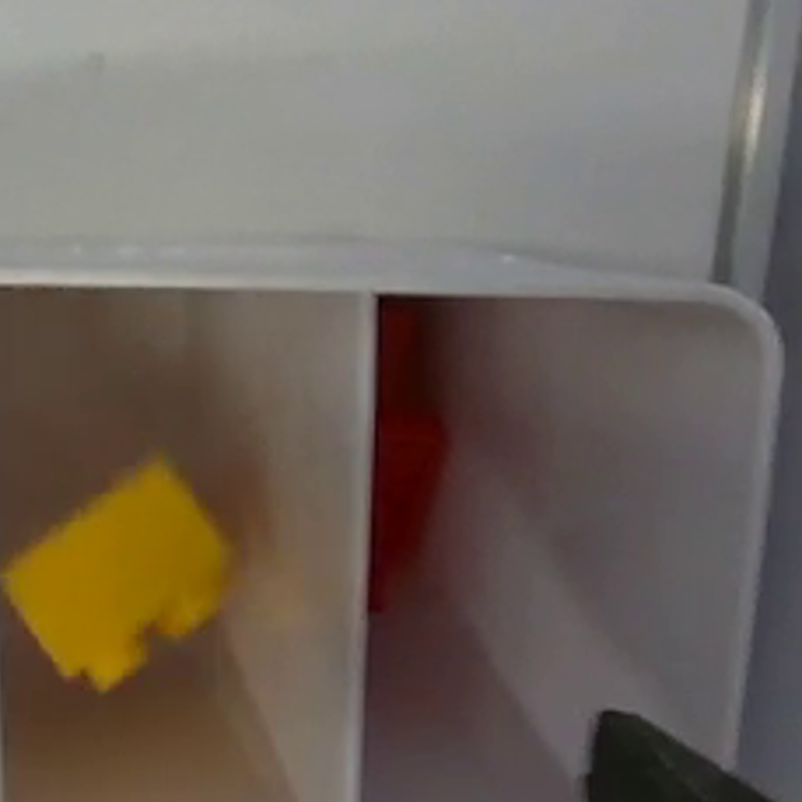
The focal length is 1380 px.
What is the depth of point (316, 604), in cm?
21.0
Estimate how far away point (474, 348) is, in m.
0.26
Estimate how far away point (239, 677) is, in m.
0.26
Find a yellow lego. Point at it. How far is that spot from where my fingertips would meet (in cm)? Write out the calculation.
Where the fingertips would meet: pixel (227, 742), depth ≈ 14.9 cm
Yellow lego: pixel (134, 562), depth ≈ 22.1 cm
Ahead = object depth − fingertip depth = 22.1 − 14.9 = 7.2 cm
Right of the fingertips ≈ -1.7 cm
Down from the fingertips ≈ -2.0 cm
Total distance = √(ahead² + right² + down²) = √(7.2² + (-1.7)² + (-2.0)²) = 7.7 cm
